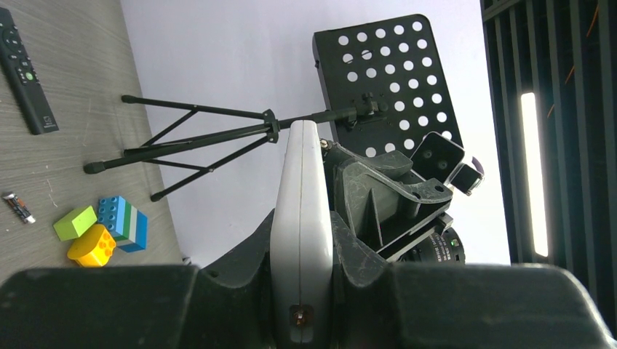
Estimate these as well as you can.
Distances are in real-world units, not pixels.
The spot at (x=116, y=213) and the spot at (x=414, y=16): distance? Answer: Approx. 72 centimetres.
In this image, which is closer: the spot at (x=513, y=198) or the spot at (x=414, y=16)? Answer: The spot at (x=414, y=16).
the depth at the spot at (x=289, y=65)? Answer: Approx. 84 centimetres.
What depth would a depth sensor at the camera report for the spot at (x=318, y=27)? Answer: Approx. 84 centimetres.
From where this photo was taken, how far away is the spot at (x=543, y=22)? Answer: Approx. 210 centimetres.
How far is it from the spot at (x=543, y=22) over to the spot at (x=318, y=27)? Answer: Approx. 211 centimetres.
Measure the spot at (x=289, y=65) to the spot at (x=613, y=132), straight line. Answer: Approx. 206 centimetres.
